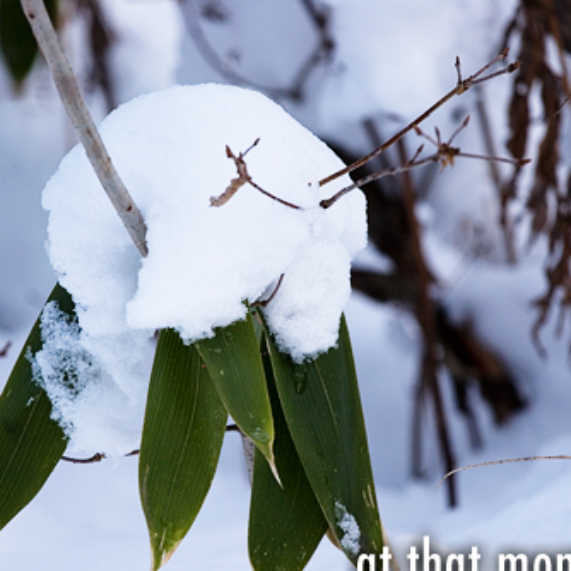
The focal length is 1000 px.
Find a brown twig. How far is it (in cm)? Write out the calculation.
Pixel: (433, 110)
Endpoints: (320, 185), (506, 55)
Size in pixels = sqrt((506 - 320)**2 + (185 - 55)**2) = 227 px
Real size ~ 13.4 cm
Distance = focal length * real size / size in pixels = 1000 * 13.4 / 227 = 59.0 cm
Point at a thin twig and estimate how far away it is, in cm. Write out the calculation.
Pixel: (417, 163)
Endpoints: (322, 200), (527, 159)
Size in pixels = sqrt((527 - 322)**2 + (200 - 159)**2) = 209 px
Real size ~ 12.4 cm
Distance = focal length * real size / size in pixels = 1000 * 12.4 / 209 = 59.3 cm
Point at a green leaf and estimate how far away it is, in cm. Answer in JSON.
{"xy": [332, 443], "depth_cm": 67.3}
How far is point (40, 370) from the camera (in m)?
0.693
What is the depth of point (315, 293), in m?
0.670
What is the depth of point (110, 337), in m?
0.690
